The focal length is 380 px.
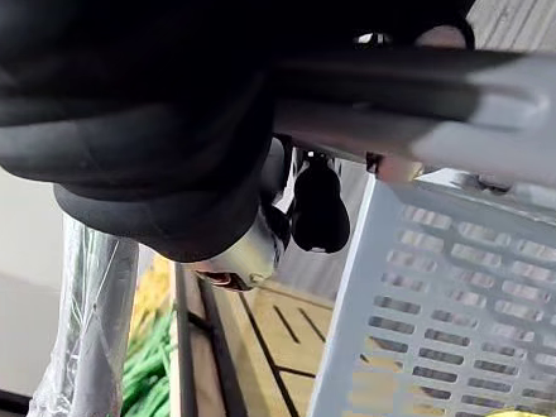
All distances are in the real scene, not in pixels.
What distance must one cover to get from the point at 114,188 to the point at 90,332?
0.137ft

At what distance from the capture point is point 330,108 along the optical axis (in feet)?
0.223

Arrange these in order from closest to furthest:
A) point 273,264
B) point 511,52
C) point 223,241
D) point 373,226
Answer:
point 511,52 < point 223,241 < point 273,264 < point 373,226

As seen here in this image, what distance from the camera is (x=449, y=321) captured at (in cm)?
25.7

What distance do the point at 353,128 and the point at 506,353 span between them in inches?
10.61

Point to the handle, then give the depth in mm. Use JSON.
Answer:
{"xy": [525, 113], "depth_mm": 54}

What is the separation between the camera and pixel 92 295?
0.083m

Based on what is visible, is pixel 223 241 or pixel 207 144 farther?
pixel 223 241

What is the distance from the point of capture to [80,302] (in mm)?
83

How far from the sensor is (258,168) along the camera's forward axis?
0.075 m

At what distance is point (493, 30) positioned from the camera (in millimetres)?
1134

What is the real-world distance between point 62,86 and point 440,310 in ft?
0.856

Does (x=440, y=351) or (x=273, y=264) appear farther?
(x=440, y=351)

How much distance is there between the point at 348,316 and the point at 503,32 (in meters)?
1.142

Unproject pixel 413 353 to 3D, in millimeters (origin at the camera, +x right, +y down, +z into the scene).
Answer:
(92, 98, 255)

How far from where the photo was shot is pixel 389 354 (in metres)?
0.254

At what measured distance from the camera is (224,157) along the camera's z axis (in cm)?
6.5

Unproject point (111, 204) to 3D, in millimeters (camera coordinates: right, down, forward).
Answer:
(-29, -1, 66)
